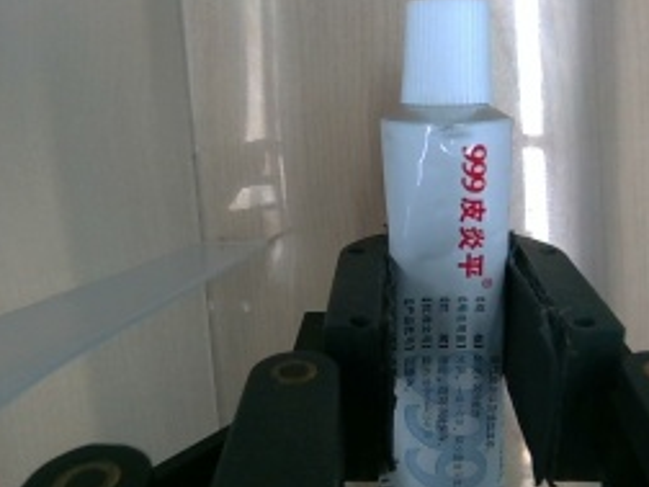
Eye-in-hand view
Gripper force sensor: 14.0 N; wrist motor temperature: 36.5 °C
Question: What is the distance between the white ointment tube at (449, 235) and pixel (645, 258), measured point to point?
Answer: roughly 6.7 cm

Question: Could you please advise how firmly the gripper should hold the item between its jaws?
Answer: Gently, to avoid squeezing out the contents.

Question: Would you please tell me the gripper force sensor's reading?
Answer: The gripper force sensor reads 14.0 N.

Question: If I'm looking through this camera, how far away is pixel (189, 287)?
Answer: 13.8 cm from the camera.

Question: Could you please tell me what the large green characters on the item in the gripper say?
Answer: The large characters are actually red, and they read "999皮炎平".

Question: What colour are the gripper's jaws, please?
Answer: The gripper's jaws are black.

